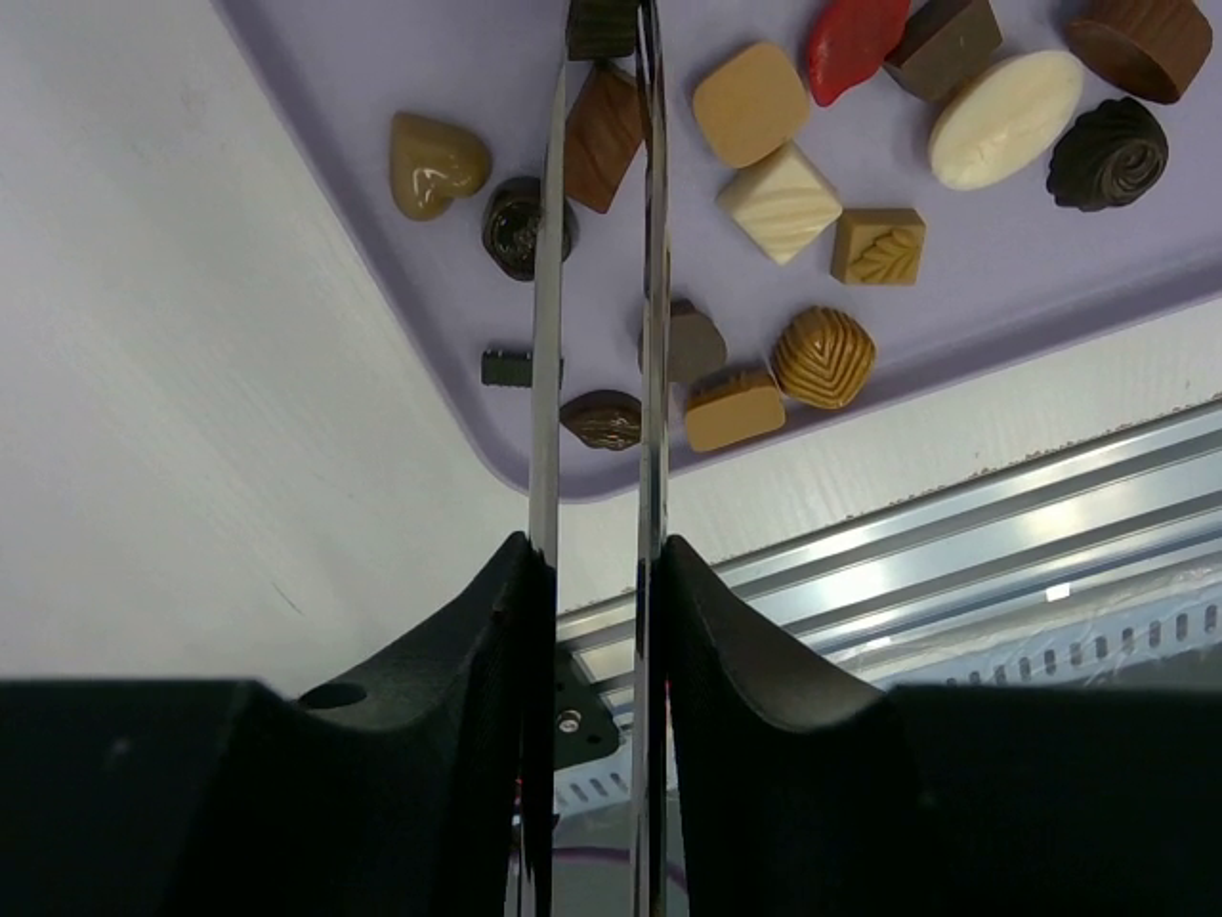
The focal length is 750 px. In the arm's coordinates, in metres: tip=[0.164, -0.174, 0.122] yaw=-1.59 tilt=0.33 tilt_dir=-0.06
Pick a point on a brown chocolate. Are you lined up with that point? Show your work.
Brown chocolate: at (604, 128)
Spot straight below the gripper: (593, 342)
Error right in the picture ≈ 0.004 m
Error up in the picture ≈ 0.067 m
Picture right, in the arm's axes = (cos(yaw), sin(yaw)) = (cos(-1.59), sin(-1.59)) = (-0.019, -1.000)
Picture up, in the arm's axes = (-sin(yaw), cos(yaw)) = (1.000, -0.019)
Move = error right × picture right + error up × picture up = 0.004 × (-0.019, -1.000) + 0.067 × (1.000, -0.019) = (0.067, -0.005) m
Goal = tip + move = (0.164, -0.174) + (0.067, -0.005) = (0.231, -0.179) m
Distance to move = √(0.067² + (-0.005)²) = 0.067 m
Lined up (within 0.02 m)? 0.067 ≥ 0.02, so no
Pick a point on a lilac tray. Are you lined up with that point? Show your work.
Lilac tray: at (1024, 277)
Spot straight below the gripper: (593, 342)
Error right in the picture ≈ 0.136 m
Error up in the picture ≈ 0.023 m
Picture right, in the arm's axes = (cos(yaw), sin(yaw)) = (cos(-1.59), sin(-1.59)) = (-0.019, -1.000)
Picture up, in the arm's axes = (-sin(yaw), cos(yaw)) = (1.000, -0.019)
Move = error right × picture right + error up × picture up = 0.136 × (-0.019, -1.000) + 0.023 × (1.000, -0.019) = (0.020, -0.136) m
Goal = tip + move = (0.164, -0.174) + (0.020, -0.136) = (0.184, -0.310) m
Distance to move = √(0.020² + (-0.136)²) = 0.137 m
Lined up (within 0.02 m)? 0.137 ≥ 0.02, so no
